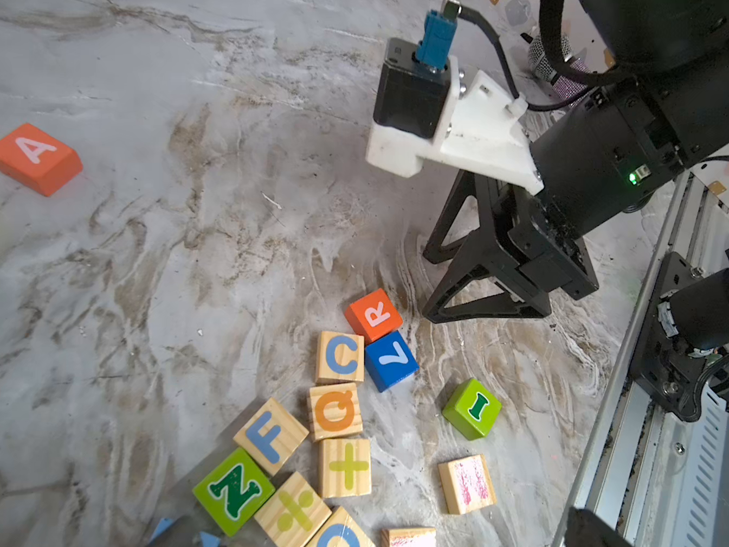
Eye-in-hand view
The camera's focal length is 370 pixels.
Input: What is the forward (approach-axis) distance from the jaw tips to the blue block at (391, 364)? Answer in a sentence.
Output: Counting only the direction the gripper points, the blue block at (391, 364) is ahead of the jaw tips by 5.7 inches.
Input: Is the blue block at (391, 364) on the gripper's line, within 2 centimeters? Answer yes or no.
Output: no
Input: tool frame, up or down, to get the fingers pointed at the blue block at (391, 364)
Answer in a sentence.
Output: For pointing at the blue block at (391, 364), the required vertical shift in the gripper's own frame is down.
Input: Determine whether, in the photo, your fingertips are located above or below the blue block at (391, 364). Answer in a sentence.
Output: In the photo, the fingertips are below the blue block at (391, 364).
